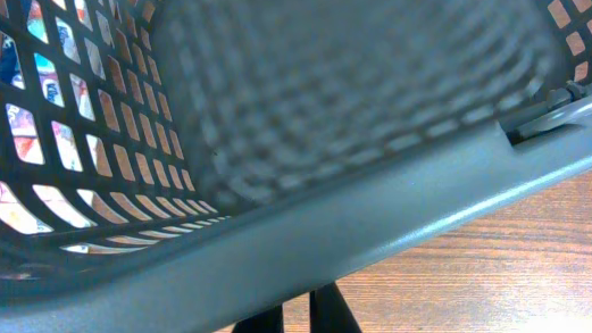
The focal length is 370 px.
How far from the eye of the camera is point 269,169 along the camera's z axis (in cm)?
32.5

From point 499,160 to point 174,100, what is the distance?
30.8 centimetres

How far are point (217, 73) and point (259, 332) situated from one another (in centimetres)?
30.9

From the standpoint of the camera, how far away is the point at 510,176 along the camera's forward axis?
8.2 centimetres

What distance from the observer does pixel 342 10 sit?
354mm

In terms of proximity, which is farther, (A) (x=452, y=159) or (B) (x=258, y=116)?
(B) (x=258, y=116)

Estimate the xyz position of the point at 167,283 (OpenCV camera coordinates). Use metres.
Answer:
(-0.024, 0.022, 0.071)

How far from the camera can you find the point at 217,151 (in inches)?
12.98

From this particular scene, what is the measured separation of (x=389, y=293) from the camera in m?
0.328

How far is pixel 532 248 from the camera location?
1.087 ft

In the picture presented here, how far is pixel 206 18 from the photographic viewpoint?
35.5 centimetres

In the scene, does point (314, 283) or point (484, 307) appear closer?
point (314, 283)

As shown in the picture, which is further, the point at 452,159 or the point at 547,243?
the point at 547,243

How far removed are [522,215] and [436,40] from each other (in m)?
0.185

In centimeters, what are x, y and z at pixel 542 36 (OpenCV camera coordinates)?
(24.0, -12.6, 34.3)

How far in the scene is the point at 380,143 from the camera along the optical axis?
327 mm

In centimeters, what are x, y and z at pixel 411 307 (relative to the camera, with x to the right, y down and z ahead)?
(10.4, 12.6, 32.5)

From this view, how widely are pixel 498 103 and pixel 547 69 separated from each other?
0.061 meters

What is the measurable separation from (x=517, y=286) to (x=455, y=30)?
0.247 metres

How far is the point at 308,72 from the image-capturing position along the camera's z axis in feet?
1.123

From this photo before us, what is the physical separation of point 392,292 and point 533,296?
12.8 cm
